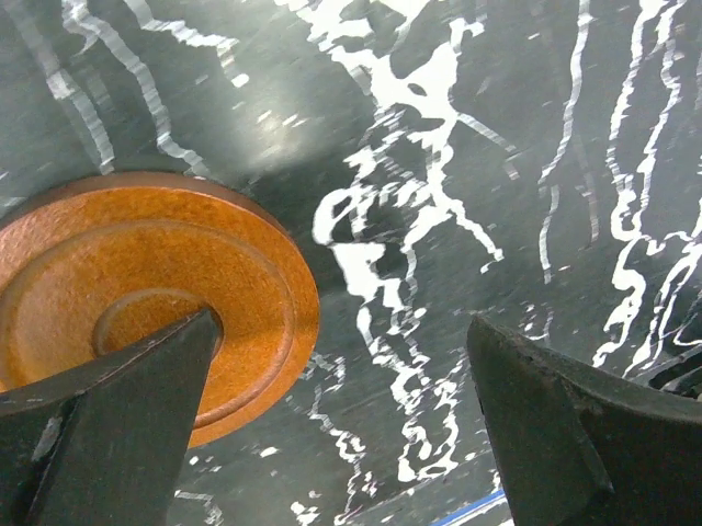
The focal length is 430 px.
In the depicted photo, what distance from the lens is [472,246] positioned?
0.594 feet

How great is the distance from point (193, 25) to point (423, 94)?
0.234 feet

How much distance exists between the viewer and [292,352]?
0.165m

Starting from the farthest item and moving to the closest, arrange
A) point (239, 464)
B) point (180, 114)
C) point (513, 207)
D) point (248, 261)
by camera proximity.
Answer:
point (239, 464)
point (513, 207)
point (248, 261)
point (180, 114)

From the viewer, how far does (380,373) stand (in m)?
0.203

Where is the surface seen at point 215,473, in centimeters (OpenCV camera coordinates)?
(-6.0, 9.8, 20.0)

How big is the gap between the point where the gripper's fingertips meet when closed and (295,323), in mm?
18

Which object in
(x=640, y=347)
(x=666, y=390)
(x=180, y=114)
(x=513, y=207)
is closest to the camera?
(x=180, y=114)

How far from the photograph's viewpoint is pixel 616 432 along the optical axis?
69mm

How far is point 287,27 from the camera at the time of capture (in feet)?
0.380

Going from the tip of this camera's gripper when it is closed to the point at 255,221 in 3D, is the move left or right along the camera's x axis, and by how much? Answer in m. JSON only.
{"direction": "left", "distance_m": 0.025}

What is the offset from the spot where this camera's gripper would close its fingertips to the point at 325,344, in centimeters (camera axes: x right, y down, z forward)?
(-0.6, 1.4, 3.2)

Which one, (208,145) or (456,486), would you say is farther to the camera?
(456,486)

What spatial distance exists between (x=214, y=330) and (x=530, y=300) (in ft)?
0.503

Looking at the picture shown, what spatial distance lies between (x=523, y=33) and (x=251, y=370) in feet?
0.496

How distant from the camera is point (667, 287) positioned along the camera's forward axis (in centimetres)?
25.4

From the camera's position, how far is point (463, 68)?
13.9 centimetres

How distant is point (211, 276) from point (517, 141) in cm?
12.1

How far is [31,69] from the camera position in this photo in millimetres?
102

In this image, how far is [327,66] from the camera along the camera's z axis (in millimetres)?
124

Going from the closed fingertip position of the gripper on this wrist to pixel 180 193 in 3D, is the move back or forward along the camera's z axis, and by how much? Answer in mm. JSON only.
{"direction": "back", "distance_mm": 29}

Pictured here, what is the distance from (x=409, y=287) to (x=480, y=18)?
100 mm

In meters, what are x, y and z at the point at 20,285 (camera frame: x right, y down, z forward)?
(-0.089, 0.005, 0.117)

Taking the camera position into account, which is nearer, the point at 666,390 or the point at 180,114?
the point at 180,114

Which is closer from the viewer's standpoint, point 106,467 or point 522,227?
point 106,467

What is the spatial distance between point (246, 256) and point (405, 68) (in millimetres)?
77

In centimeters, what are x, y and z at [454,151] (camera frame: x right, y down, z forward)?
(4.0, -4.1, 15.4)
